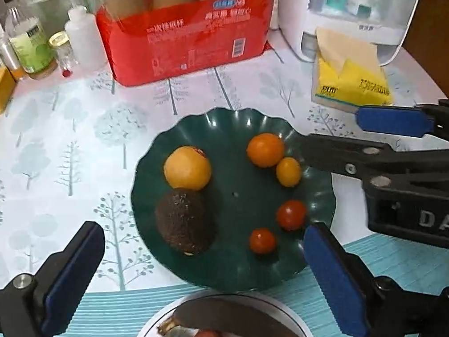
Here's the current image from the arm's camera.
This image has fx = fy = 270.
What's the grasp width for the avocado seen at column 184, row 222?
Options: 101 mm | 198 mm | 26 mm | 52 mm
52 mm
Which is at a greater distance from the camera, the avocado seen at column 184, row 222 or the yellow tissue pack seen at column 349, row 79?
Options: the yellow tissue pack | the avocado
the yellow tissue pack
